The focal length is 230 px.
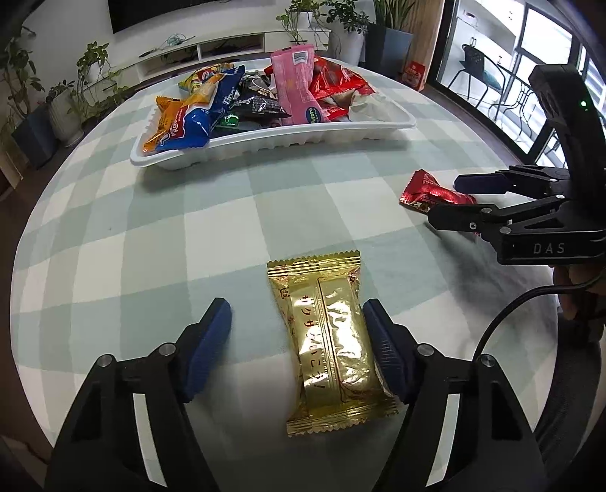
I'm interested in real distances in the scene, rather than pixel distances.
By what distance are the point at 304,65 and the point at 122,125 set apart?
0.942 feet

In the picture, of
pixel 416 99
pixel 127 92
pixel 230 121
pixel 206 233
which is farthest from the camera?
pixel 127 92

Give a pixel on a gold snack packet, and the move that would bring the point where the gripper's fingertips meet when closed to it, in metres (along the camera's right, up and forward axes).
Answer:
(330, 348), offset (0.016, -0.013, -0.031)

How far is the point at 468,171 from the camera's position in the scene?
0.21 m

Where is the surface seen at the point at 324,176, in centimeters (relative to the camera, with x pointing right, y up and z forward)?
(2.4, 5.8, 19.3)

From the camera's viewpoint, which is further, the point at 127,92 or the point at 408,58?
the point at 408,58

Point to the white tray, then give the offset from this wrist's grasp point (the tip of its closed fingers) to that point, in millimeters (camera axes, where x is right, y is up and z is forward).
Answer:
(265, 144), offset (-28, 126, 70)

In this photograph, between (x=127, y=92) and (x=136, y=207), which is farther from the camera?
(x=127, y=92)

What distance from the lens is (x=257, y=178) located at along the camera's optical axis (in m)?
0.19

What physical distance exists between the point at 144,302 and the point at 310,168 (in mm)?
168

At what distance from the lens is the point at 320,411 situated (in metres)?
0.09

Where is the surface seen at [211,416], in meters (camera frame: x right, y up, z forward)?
(-0.045, -0.093, 0.096)

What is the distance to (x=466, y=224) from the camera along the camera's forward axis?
5.00 inches

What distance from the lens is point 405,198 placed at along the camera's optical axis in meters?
0.18

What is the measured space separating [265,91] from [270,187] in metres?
0.12

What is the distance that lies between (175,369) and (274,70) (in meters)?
0.28

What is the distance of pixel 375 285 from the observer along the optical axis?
0.14 meters

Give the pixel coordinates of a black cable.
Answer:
(499, 315)

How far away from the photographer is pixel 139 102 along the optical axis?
0.993 feet

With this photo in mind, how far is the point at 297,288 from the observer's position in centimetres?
12.0
